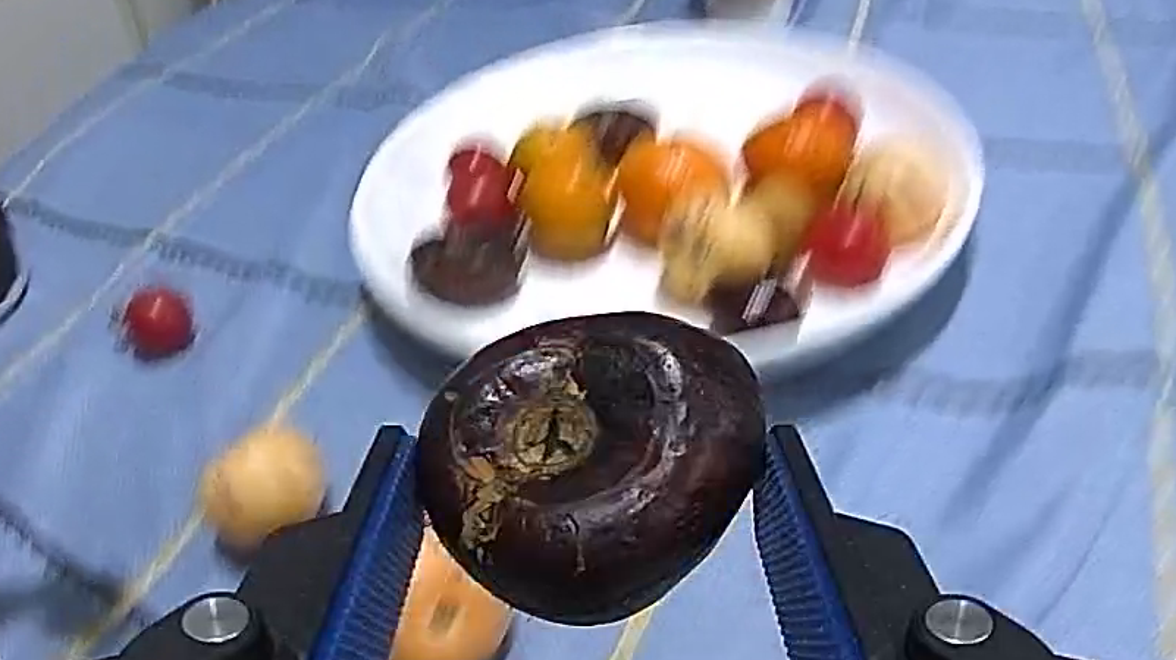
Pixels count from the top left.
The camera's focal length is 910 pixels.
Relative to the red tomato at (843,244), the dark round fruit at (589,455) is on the left in the image.
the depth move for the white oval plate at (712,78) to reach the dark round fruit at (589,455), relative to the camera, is closer
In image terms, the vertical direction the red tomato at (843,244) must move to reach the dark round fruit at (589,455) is down.
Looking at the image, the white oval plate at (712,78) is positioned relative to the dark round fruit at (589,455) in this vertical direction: up.
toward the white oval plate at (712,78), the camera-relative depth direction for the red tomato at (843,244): farther
